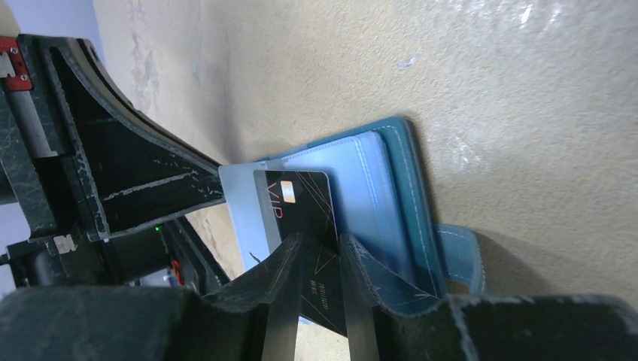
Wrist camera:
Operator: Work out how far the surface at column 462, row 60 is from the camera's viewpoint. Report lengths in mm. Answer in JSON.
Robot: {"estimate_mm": 97}
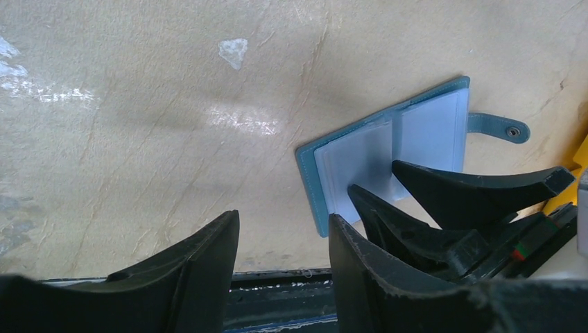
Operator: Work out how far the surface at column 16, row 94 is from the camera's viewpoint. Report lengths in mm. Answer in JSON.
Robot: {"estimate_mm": 142}
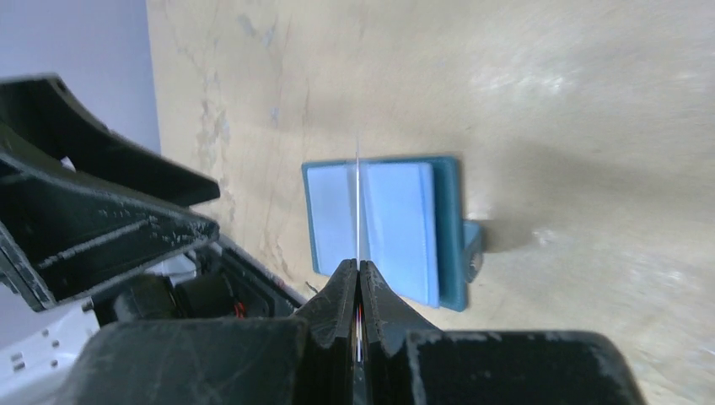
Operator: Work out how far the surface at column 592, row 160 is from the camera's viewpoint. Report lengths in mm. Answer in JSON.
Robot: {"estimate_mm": 176}
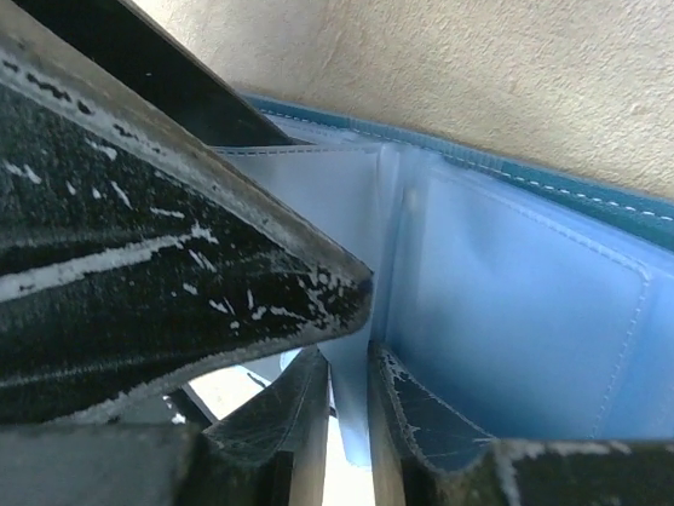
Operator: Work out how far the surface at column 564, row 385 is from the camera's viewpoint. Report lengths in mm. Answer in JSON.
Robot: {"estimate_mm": 106}
